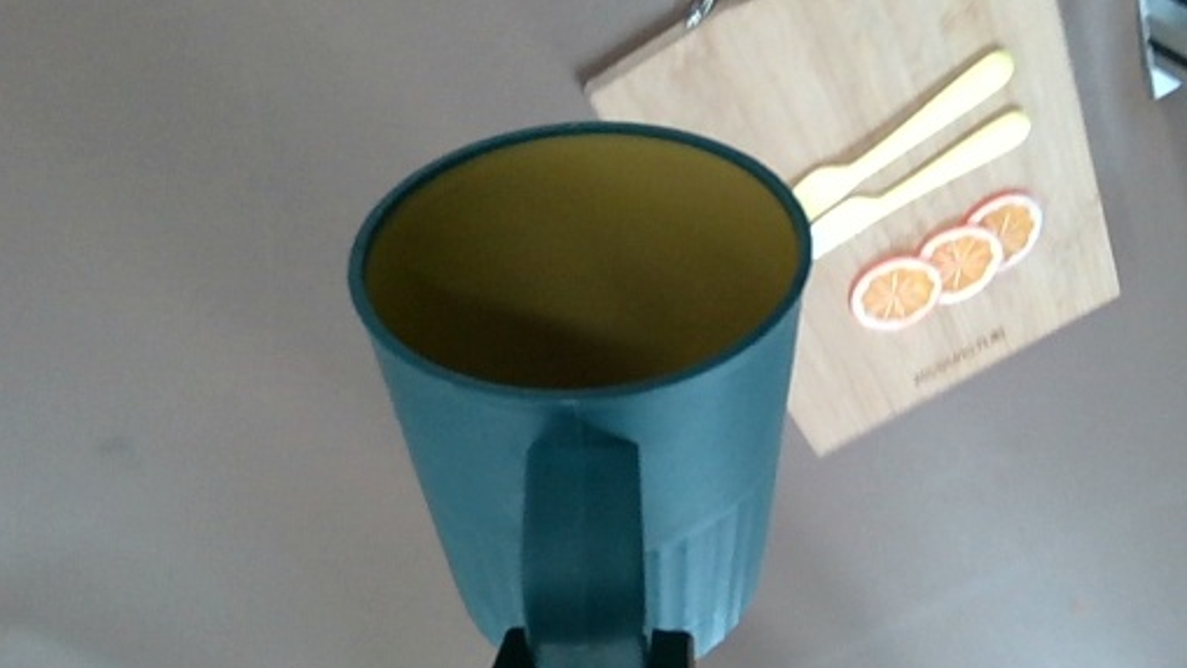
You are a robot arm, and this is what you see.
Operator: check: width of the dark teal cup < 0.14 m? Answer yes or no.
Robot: yes
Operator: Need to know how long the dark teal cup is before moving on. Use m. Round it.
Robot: 0.11
